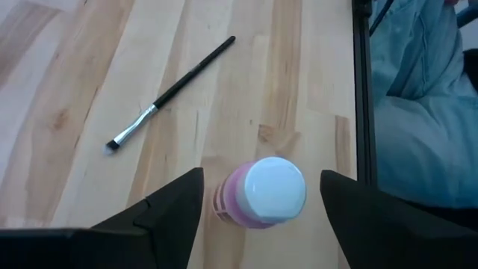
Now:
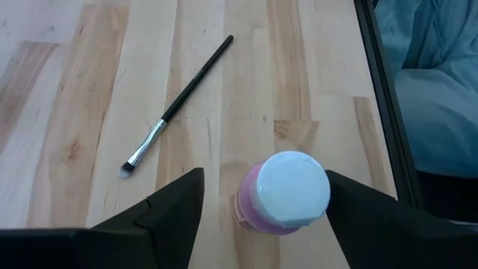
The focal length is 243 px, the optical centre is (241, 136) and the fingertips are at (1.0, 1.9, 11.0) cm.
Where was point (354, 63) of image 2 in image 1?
[342, 85]
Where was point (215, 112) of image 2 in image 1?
[206, 107]
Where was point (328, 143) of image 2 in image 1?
[306, 155]
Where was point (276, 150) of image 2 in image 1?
[257, 152]
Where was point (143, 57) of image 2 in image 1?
[144, 40]
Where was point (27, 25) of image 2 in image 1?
out of view
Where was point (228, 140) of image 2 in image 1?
[213, 136]
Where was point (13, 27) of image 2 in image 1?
out of view
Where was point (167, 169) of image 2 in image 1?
[151, 153]
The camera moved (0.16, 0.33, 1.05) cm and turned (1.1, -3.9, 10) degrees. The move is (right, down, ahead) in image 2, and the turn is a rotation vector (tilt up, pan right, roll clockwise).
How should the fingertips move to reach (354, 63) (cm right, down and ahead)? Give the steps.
Same point in image 1: (342, 85)
Lens distortion: small
With the camera's turn undone = (342, 85) rotated by (-1.1, 3.9, -10) degrees = (351, 70)
Shift in y = 70 − 63 = 7 px, too small to triangulate
Depth by eye ≈ 23.1 cm
Right of the camera ≈ 10.9 cm
Down from the camera ≈ -7.0 cm
From the fingertips = (right, down, depth) − fingertips = (10.9, -7.0, 23.1) − (1.0, 1.9, 11.0) = (9.9, -8.9, 12.1) cm
Between the fingers? no
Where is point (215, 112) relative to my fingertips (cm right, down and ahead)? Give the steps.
Same point in image 1: (206, 107)
Lens distortion: small
With the camera's turn undone = (206, 107) rotated by (-1.1, 3.9, -10) degrees = (219, 117)
Shift in y = 117 − 112 = 5 px, too small to triangulate
Depth by eye ≈ 20.0 cm
Right of the camera = (x − centre x) × depth ÷ focal length = (215 − 241) × 20.0 ÷ 243 = -2.1 cm
Down from the camera = (y − centre y) × depth ÷ focal length = (112 − 136) × 20.0 ÷ 243 = -2.0 cm
From the fingertips = (right, down, depth) − fingertips = (-2.1, -2.0, 20.0) − (1.0, 1.9, 11.0) = (-3.1, -3.9, 9.0) cm
Between the fingers? no
